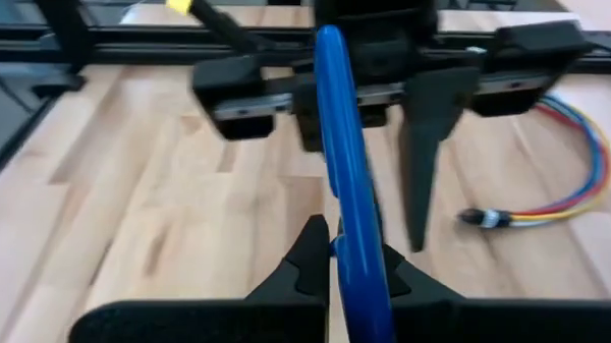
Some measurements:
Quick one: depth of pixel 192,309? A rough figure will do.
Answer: Its depth is about 0.03 meters.
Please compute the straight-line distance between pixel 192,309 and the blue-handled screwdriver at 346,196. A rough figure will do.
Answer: Just about 0.04 meters.
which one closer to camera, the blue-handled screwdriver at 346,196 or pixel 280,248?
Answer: The blue-handled screwdriver at 346,196, it seems.
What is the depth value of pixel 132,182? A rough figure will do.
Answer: Depth: 0.32 meters.
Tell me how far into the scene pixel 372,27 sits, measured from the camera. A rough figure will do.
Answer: It's roughly 0.16 meters from the lens.
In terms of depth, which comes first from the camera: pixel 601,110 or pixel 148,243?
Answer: Closer: pixel 148,243
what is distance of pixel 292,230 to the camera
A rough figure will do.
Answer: 0.28 meters.
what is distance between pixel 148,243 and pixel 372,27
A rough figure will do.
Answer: They're about 0.24 meters apart.
